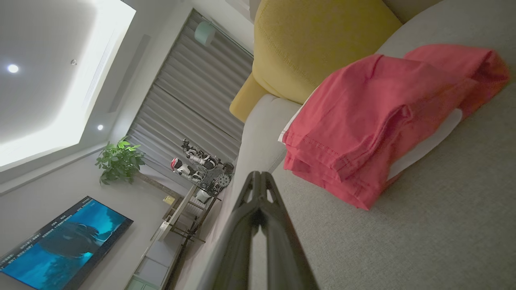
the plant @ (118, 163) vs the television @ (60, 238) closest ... television
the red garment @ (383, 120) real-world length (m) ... 0.22
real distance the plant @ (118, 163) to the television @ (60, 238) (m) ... 1.35
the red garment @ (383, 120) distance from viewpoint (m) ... 0.18
